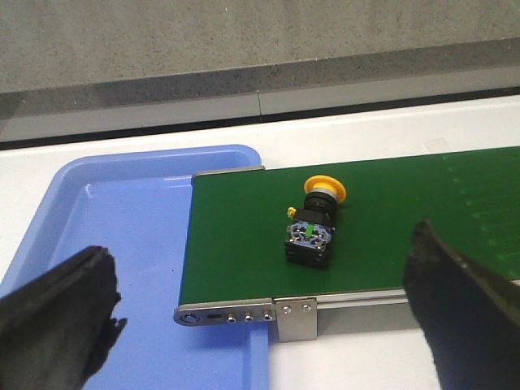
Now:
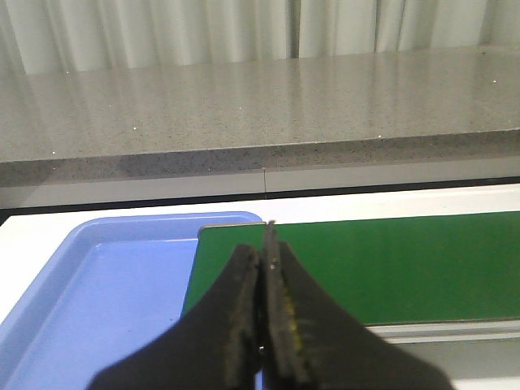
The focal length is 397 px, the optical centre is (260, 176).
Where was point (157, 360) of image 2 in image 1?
on the gripper
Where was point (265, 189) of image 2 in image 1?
[260, 112]
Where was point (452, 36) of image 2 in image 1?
out of view
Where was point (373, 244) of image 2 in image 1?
[380, 190]
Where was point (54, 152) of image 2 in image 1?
[19, 81]
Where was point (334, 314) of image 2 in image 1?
on the gripper
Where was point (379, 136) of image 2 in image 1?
[389, 48]
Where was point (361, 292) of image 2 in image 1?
[367, 251]
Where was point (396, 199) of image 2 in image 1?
[403, 118]
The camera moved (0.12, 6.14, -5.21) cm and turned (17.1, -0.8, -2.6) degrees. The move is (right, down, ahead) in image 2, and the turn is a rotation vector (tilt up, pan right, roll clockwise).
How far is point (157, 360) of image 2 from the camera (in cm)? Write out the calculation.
In image 1: it moves with the camera, so can't triangulate
Depth ≈ 6.5 cm
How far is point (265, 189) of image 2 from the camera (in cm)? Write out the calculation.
In image 1: (260, 112)
Lens distortion: small
Without the rotation = (260, 112) rotated by (-17.1, 0.8, 2.6) degrees = (266, 232)
Shift in y = 232 − 189 = 43 px
Pixels from centre = 232 − 176 = 56 px
Depth = (focal length × move down − pixels from centre × move ahead) / shift = (397 × 6.14 − 56 × (-5.21)) / 43 = (2437.58 − (-291.76)) / 43 = 2729.34 / 43 = 63.5 cm
